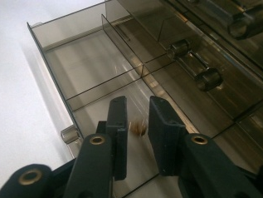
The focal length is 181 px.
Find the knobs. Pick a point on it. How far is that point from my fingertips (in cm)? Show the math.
Where the fingertips would meet: pixel (132, 110), depth: about 11.2 cm
Knobs: pixel (208, 78), depth: about 9.5 cm
Ahead = object depth - fingertip depth = 9.5 - 11.2 = -1.7 cm
Right of the fingertips: about 3.9 cm
Down from the fingertips: about -1.8 cm
Straight-line distance = sqrt(ahead^2 + right^2 + down^2) = sqrt((-1.7)^2 + 3.9^2 + (-1.8)^2) = 4.6 cm
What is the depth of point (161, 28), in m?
0.120
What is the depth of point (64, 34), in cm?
17.0
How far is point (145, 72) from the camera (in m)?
0.156
